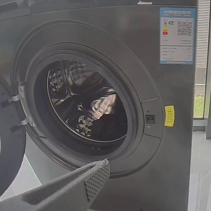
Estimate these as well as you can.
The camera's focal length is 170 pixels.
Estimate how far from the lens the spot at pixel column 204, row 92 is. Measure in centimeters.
88.8
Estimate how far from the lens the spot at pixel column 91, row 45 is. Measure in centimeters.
37.9
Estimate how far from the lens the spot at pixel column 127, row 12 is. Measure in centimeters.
30.4
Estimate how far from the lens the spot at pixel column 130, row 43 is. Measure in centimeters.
33.1
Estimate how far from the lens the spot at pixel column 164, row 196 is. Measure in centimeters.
51.7
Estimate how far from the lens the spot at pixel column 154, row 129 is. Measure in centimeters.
40.9
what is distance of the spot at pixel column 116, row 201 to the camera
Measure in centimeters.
61.0
